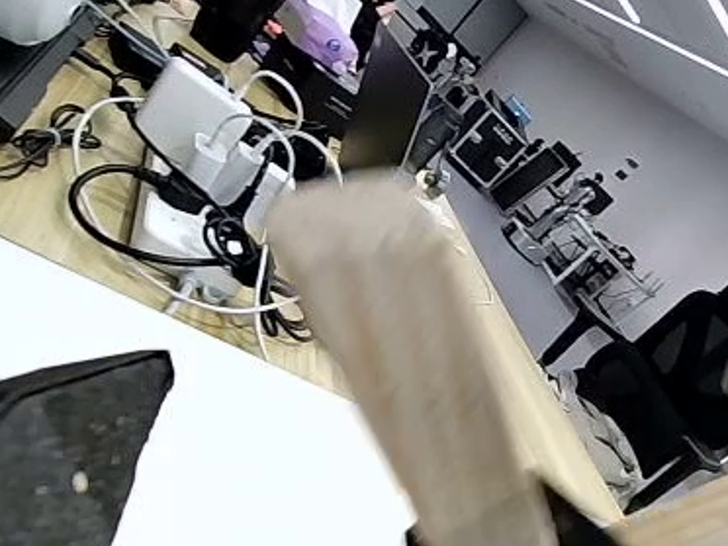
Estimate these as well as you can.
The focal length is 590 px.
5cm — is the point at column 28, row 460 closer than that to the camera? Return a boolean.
False
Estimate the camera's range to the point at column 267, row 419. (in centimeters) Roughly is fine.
I'd estimate 45cm.
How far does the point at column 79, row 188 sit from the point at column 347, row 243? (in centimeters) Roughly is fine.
47cm or so.
